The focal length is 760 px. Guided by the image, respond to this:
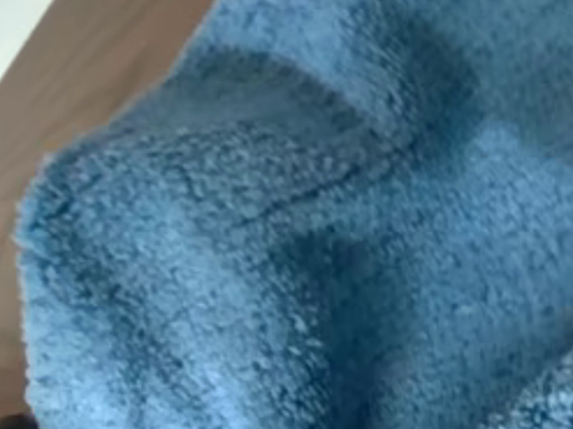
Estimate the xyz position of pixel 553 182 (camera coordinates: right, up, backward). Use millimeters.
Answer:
(44, 5, -119)

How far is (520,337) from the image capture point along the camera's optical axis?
0.413 ft

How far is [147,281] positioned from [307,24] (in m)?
0.06

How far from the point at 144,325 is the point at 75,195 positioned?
28 millimetres

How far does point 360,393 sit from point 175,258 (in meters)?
0.04

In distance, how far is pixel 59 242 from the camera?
0.15 m

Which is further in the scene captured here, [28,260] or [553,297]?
[28,260]

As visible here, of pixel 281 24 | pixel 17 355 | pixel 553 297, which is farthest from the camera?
pixel 17 355

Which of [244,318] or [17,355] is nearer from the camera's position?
[244,318]

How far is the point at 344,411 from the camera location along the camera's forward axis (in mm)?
137

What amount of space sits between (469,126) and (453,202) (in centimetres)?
1.4

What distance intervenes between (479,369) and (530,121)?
0.147 feet

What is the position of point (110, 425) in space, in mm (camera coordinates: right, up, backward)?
(-35, -43, -160)

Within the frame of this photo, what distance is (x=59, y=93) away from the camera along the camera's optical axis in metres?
0.32

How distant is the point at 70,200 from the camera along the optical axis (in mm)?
148

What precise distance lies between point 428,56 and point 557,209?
3.6 centimetres

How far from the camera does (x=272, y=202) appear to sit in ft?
0.45

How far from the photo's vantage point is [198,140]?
0.467 feet

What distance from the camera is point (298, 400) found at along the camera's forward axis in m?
0.14

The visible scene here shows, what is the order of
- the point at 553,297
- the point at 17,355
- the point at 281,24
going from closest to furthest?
the point at 553,297
the point at 281,24
the point at 17,355

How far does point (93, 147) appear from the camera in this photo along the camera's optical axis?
14.9 centimetres

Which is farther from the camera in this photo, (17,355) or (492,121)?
(17,355)

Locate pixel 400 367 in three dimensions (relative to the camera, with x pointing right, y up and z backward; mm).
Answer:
(21, -28, -139)
